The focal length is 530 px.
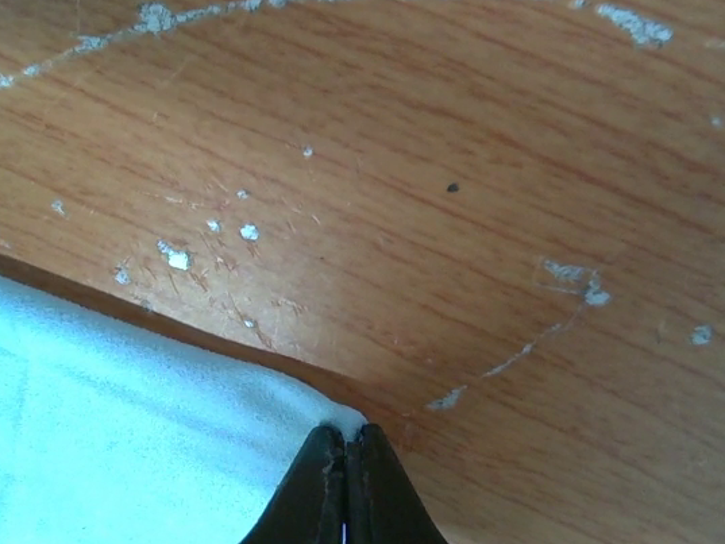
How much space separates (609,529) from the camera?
0.093 m

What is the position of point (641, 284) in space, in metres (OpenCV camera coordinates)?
(0.043, 0.002, 0.082)

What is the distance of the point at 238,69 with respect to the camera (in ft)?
0.276

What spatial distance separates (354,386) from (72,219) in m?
0.061

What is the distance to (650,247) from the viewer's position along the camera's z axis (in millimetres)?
81

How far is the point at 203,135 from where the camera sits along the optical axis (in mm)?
88

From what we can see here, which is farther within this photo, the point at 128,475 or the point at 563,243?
the point at 128,475

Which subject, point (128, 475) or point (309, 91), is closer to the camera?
point (309, 91)

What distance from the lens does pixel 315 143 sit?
0.279 feet

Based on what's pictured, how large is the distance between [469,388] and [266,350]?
0.119 ft

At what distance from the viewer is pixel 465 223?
0.276 feet

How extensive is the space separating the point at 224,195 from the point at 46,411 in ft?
0.198

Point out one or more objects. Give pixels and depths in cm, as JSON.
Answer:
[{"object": "cloth", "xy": [84, 446], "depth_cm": 10.5}]

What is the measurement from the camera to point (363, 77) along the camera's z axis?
81mm

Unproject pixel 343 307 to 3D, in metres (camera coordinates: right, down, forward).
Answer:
(-0.003, 0.006, 0.091)

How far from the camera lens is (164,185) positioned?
91mm

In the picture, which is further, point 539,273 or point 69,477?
point 69,477
